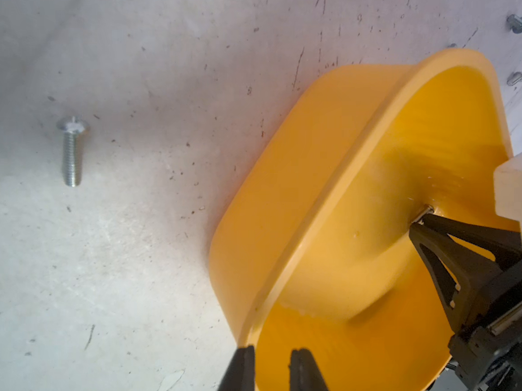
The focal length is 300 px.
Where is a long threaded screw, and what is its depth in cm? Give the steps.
Location: (72, 126)
Opposite edges: (64, 180), (74, 116)
Size in the image = √((74 - 64)² + (180 - 116)²) = 65 px
Real size ≈ 2.2 cm
Distance = focal length × real size / size in the image = 300 × 2.2 / 65 = 10.2 cm
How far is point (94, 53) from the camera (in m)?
0.10
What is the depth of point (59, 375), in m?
0.14
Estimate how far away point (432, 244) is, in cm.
22.9
